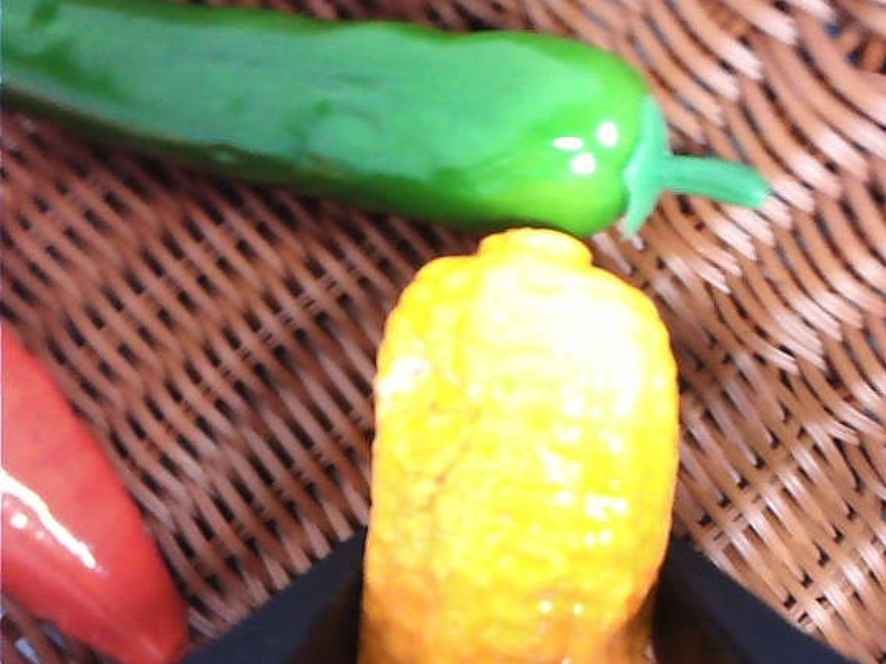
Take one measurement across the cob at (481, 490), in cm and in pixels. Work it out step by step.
Actual size ≈ 4.1 cm
Edges: (371, 483), (673, 503)
Size in pixels = √((673 − 371)² + (503 − 483)²) = 303 px
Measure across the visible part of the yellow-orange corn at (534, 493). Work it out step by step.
Actual size ≈ 4.1 cm
Edges: (371, 483), (673, 503)
Size in pixels = √((673 − 371)² + (503 − 483)²) = 303 px
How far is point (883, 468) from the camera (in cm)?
13.6
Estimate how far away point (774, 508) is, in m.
0.142
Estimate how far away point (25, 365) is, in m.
0.124
